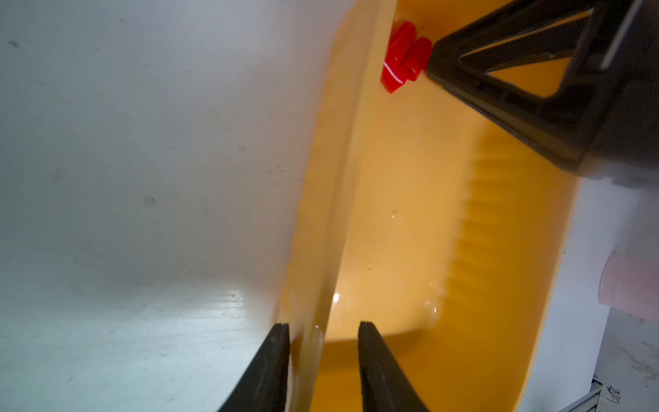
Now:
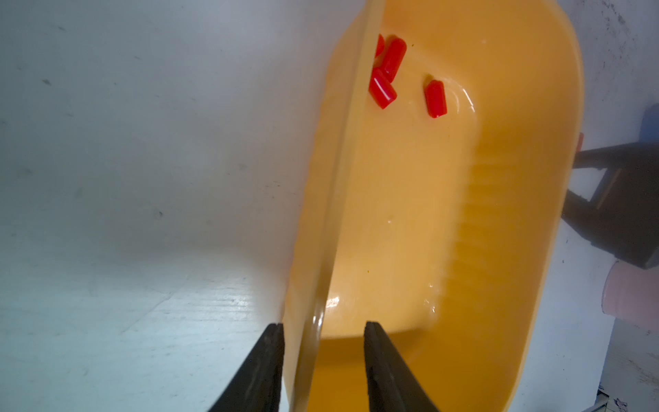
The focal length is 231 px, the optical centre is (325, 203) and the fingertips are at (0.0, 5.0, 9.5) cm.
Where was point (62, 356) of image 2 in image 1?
[42, 361]
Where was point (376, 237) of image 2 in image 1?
[379, 232]
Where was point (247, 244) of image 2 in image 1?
[247, 235]
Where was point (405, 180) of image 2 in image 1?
[411, 170]
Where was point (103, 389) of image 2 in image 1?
[90, 395]
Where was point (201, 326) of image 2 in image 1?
[199, 324]
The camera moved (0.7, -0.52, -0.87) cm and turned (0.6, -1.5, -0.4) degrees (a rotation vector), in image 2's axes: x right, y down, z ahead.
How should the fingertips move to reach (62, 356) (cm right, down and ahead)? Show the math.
Same point in image 1: (42, 361)
Lens distortion: small
Corrected for the turn = (42, 361) rotated by (-0.6, 1.5, 0.4) degrees = (54, 358)
Parallax in x = 54 - 62 = -8 px, too small to triangulate
Estimated depth ≈ 10.4 cm
Right of the camera ≈ -11.9 cm
Down from the camera ≈ 6.5 cm
From the fingertips = (right, down, depth) - fingertips = (-11.9, 6.5, 10.4) - (0.0, 5.0, 9.5) = (-11.9, 1.5, 0.9) cm
Between the fingers? no
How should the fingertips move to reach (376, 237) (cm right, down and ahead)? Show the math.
Same point in image 1: (379, 232)
Lens distortion: small, but non-square pixels can throw off triangulation
Estimated depth ≈ 16.7 cm
Right of the camera ≈ 3.6 cm
Down from the camera ≈ 2.3 cm
From the fingertips = (right, down, depth) - fingertips = (3.6, 2.3, 16.7) - (0.0, 5.0, 9.5) = (3.6, -2.7, 7.2) cm
Between the fingers? no
